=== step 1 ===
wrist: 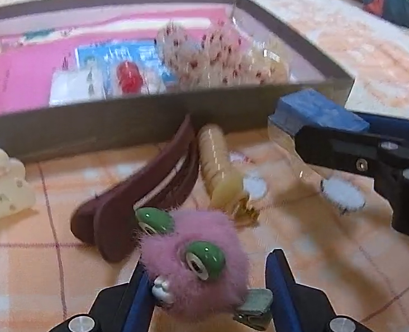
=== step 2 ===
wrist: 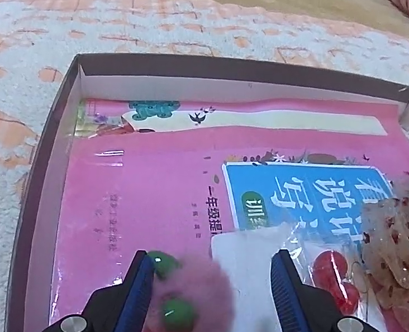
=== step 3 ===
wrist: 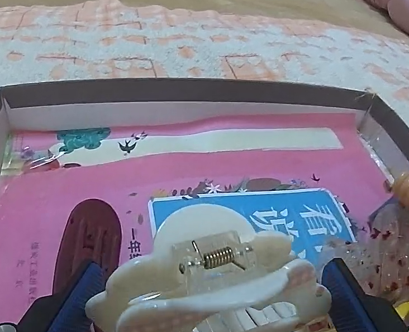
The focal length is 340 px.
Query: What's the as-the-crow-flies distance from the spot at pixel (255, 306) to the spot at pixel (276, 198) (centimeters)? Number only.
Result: 13.2
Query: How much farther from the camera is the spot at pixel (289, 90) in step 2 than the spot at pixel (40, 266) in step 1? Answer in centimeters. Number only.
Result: 12.7
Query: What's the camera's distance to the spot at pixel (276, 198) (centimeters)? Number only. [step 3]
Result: 21.1
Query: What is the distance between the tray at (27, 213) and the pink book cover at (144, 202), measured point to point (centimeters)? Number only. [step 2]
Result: 7.0
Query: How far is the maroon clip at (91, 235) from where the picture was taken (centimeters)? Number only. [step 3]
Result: 15.5
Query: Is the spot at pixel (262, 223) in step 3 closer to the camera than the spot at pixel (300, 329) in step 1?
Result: no
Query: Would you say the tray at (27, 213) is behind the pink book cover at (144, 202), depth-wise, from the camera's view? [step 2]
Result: no
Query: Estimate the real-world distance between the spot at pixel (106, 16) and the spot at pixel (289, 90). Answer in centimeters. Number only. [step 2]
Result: 23.8
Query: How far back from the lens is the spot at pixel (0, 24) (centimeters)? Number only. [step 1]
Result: 30.6
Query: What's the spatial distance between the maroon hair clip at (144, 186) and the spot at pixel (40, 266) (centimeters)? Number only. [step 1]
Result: 6.1
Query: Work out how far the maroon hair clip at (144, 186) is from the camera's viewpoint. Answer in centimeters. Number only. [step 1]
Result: 15.3
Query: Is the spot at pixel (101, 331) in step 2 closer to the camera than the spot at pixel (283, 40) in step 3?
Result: yes
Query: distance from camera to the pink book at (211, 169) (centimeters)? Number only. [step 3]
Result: 22.1
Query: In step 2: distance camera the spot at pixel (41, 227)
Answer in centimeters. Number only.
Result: 14.1
